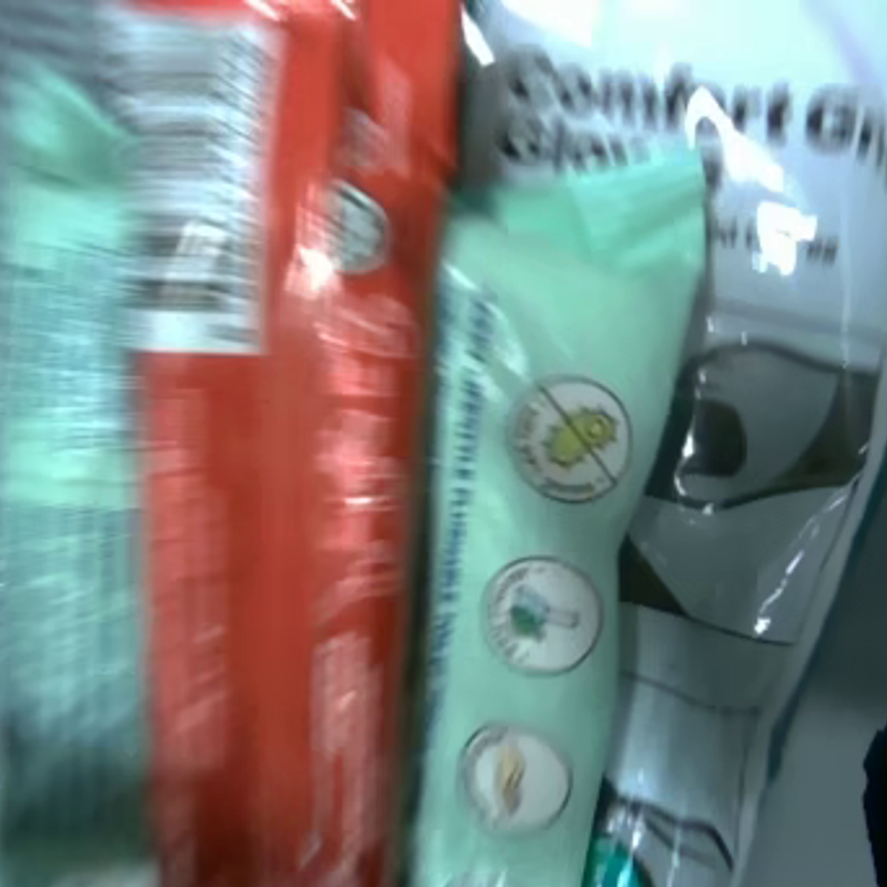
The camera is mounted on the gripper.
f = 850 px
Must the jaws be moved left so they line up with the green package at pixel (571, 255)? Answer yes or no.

no

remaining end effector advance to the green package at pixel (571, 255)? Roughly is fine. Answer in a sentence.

The green package at pixel (571, 255) lies ahead of the gripper tips, along the gripper axis, by 0.02 meters.

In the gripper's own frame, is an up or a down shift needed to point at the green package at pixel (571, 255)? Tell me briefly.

Shift up.

